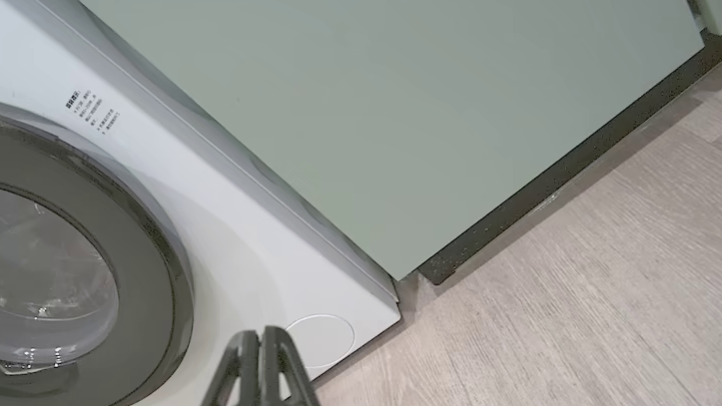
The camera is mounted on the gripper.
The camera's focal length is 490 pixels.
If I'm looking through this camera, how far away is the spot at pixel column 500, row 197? Around 26.2 inches
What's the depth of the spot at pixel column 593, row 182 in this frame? Around 28.4 inches
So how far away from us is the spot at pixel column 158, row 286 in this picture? Around 21.6 inches
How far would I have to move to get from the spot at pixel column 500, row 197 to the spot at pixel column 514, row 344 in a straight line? Around 7.3 inches
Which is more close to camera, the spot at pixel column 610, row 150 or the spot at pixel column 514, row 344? The spot at pixel column 514, row 344
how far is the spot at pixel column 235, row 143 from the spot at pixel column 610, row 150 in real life Around 20.0 inches
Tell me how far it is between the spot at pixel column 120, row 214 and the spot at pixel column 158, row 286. Around 4.2 inches
